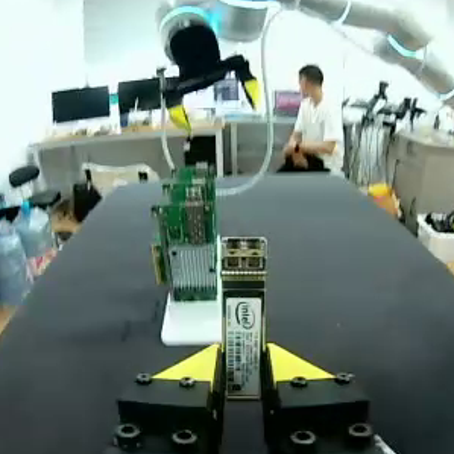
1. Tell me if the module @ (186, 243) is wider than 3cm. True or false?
True
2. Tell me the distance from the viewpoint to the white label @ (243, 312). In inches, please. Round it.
~4in
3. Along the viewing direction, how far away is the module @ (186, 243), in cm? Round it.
~33cm
